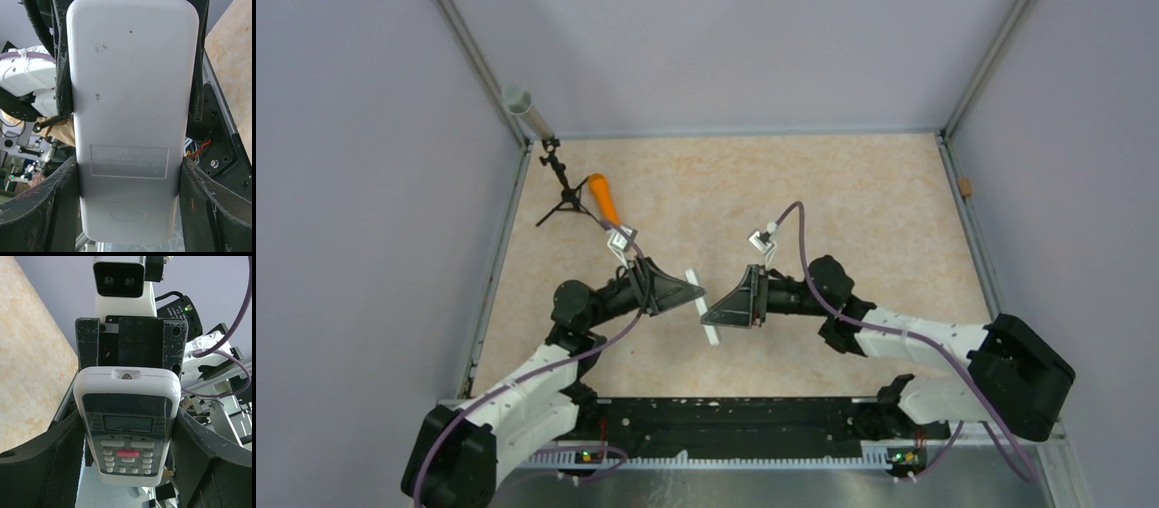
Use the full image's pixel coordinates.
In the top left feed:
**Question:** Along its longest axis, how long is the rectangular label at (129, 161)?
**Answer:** 3.8 cm.

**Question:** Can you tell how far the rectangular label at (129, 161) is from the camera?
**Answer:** 13.1 cm.

